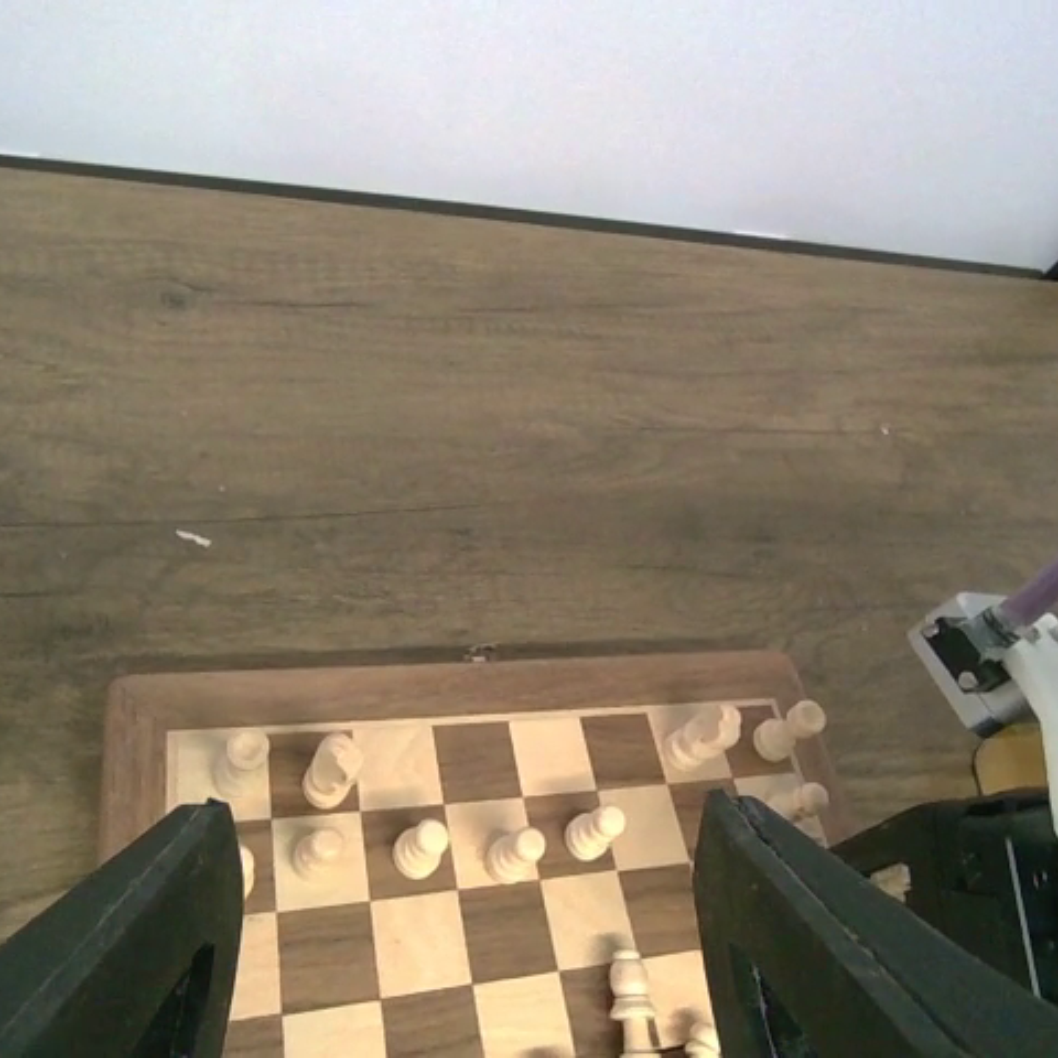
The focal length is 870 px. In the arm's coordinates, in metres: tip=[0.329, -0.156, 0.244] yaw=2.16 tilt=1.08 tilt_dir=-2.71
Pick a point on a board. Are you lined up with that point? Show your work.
Board: pixel (364, 959)
Going straight down, the gripper lands at: (279, 1040)
Gap right in the image ~ 0.024 m
Gap up in the image ~ 0.024 m
Image right, in the arm's axes = (cos(yaw), sin(yaw)) = (cos(2.16), sin(2.16)) = (-0.556, 0.831)
Image up, in the arm's axes = (-sin(yaw), cos(yaw)) = (-0.831, -0.556)
Move = gap right * image right + gap up * image up = 0.024 * (-0.556, 0.831) + 0.024 * (-0.831, -0.556) = (-0.033, 0.007) m
New position = tip + move = (0.329, -0.156) + (-0.033, 0.007) = (0.296, -0.149) m
Length of the move = sqrt((-0.033)**2 + 0.007**2) = 0.034 m
Lined up (within 0.02 m)? 0.034 >= 0.02, so no
